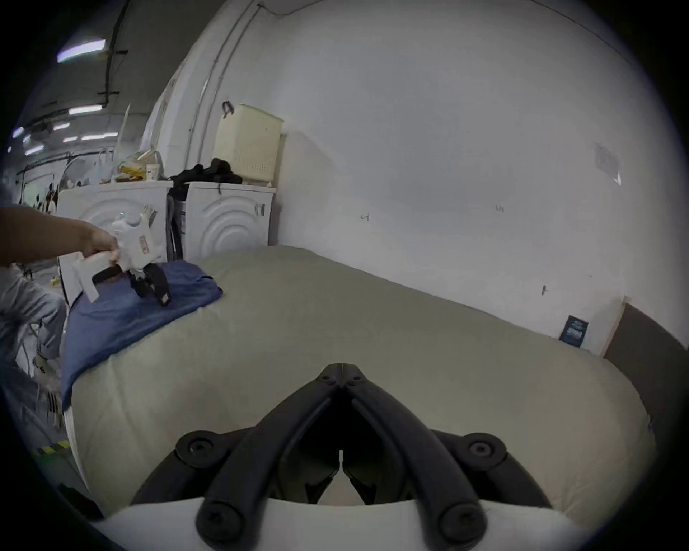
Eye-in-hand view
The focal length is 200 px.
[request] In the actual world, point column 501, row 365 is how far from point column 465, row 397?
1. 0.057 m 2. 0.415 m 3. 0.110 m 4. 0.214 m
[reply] 4
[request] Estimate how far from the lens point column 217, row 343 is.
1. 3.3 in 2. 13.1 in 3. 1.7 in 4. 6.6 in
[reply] 2
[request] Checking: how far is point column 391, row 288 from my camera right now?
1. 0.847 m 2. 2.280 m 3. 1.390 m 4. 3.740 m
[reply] 1
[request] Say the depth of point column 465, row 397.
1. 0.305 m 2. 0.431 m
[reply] 1
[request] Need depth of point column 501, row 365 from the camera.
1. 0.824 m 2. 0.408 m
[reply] 2
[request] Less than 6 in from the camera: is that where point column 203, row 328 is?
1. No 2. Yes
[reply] 1
